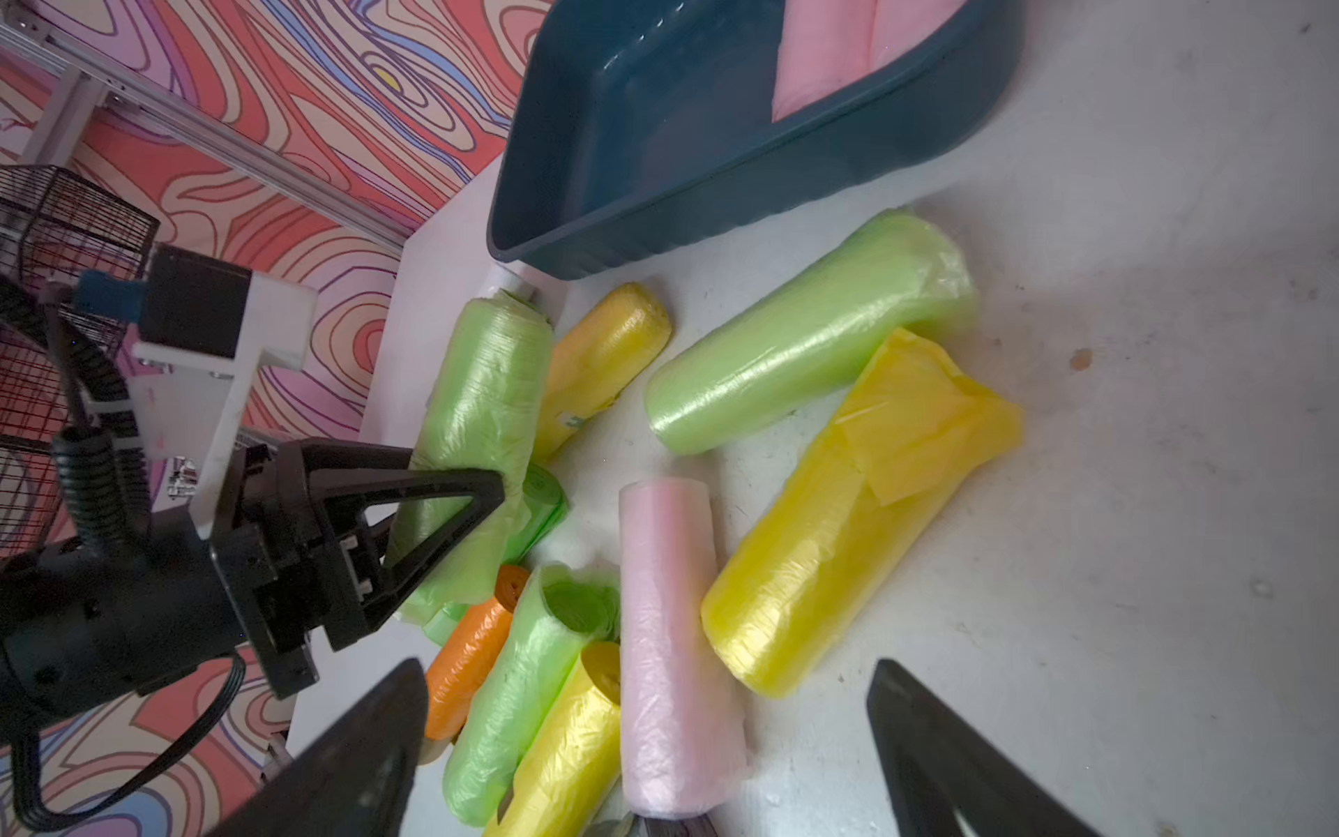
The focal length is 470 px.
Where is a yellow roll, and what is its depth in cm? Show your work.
Location: (918, 425)
Opposite edges: (731, 669), (965, 376)
Apparent size = √((965 - 731)² + (669 - 376)²) = 375 px
True size ≈ 13.8 cm
Distance from the camera = focal length · true size / apparent size = 470 · 13.8 / 375 = 17.3 cm
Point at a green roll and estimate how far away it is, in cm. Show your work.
Location: (797, 347)
Opposite edges: (646, 411), (959, 250)
Apparent size = √((959 - 646)² + (411 - 250)²) = 352 px
True size ≈ 15.1 cm
Distance from the camera = focal length · true size / apparent size = 470 · 15.1 / 352 = 20.2 cm
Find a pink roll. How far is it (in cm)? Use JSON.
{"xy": [685, 757], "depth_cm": 19.9}
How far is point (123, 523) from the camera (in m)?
0.169
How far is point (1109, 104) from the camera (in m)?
0.185
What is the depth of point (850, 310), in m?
0.197
